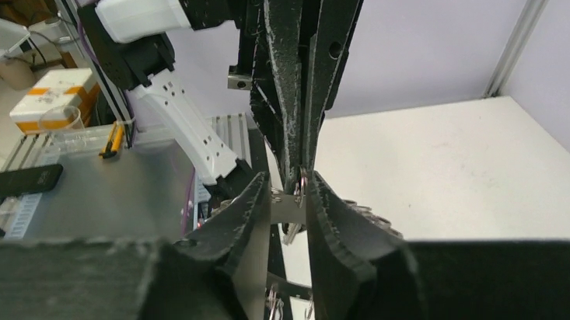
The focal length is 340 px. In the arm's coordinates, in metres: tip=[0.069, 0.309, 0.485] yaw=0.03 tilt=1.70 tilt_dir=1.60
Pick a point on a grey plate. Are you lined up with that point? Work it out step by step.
Grey plate: pixel (288, 208)
Spot straight below the gripper: below the picture
Offset right in the picture ~ -0.002 m
Offset up in the picture ~ 0.011 m
Picture right, in the arm's axes = (cos(yaw), sin(yaw)) = (cos(0.03), sin(0.03)) = (1.000, 0.030)
Picture up, in the arm's axes = (-sin(yaw), cos(yaw)) = (-0.030, 1.000)
Move = offset right * picture right + offset up * picture up = -0.002 * (1.000, 0.030) + 0.011 * (-0.030, 1.000) = (-0.002, 0.011) m
Target = tip + move = (0.069, 0.309) + (-0.002, 0.011) = (0.067, 0.320) m
Distance to move = sqrt((-0.002)**2 + 0.011**2) = 0.011 m
Lined up (within 0.02 m)? 0.011 < 0.02, so yes
